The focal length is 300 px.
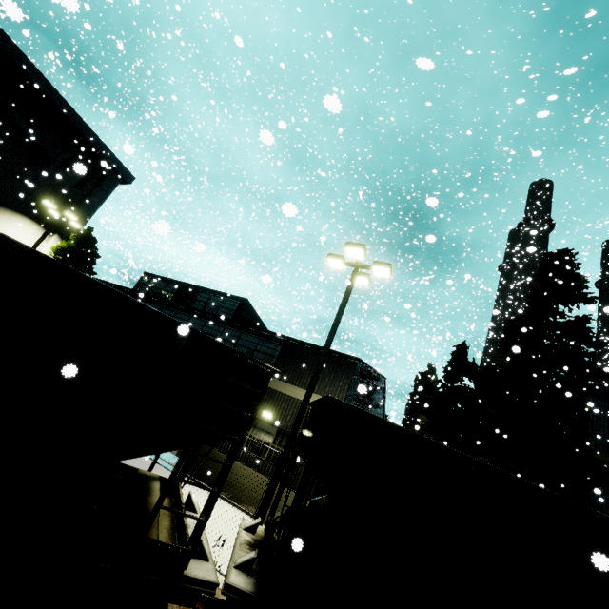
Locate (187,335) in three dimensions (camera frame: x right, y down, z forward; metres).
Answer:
(-1.71, 0.45, 4.47)

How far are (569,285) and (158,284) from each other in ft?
93.1

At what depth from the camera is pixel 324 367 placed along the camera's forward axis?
48.1ft

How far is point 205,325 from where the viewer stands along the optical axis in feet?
59.1

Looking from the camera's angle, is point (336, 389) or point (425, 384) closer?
point (336, 389)

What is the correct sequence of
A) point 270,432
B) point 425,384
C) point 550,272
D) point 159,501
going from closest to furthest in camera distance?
point 159,501
point 270,432
point 550,272
point 425,384

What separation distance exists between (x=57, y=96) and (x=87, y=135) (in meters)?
2.32

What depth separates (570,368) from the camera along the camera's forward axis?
17.0m

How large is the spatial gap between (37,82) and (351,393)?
81.1 ft

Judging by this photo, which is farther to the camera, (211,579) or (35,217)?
(35,217)

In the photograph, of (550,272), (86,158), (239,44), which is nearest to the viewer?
(239,44)

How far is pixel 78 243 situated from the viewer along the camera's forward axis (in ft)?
60.5

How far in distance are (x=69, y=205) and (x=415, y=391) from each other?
30.7 meters

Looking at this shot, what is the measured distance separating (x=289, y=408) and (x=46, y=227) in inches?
794

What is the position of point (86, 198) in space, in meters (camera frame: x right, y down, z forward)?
(-15.51, -7.53, 21.62)

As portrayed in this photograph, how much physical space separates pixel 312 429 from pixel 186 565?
2.72m

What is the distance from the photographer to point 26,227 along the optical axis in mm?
19297

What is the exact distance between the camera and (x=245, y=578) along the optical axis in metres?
4.52

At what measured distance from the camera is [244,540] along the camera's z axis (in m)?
5.74

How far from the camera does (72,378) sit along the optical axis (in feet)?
12.7

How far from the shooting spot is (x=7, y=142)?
1775 centimetres

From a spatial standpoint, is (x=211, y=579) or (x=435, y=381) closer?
(x=211, y=579)

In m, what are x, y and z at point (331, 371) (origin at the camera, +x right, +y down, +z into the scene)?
(1.29, 3.19, 14.49)
